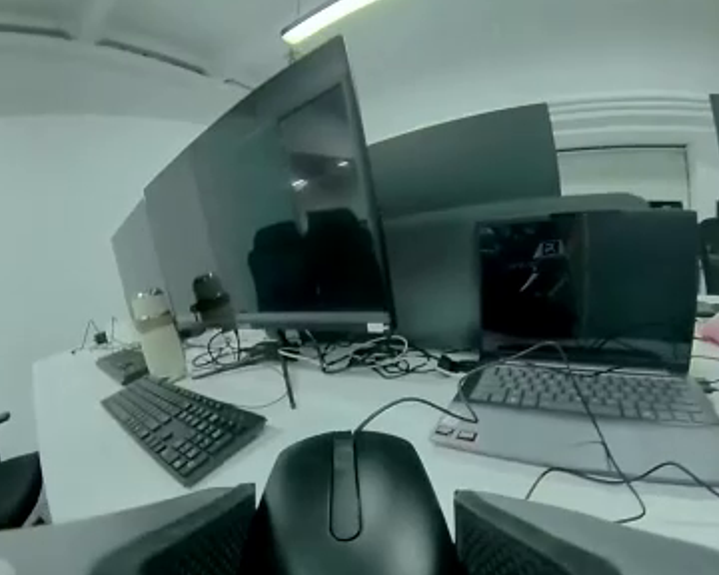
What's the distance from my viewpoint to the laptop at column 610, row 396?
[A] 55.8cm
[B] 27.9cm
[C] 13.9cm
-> B
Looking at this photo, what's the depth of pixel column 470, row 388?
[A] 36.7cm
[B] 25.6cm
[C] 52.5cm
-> A
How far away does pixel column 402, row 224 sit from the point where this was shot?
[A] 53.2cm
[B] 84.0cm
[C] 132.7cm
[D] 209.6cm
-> A
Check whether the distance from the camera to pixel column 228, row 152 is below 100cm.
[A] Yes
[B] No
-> A
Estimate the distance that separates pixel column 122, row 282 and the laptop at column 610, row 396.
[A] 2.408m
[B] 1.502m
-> B
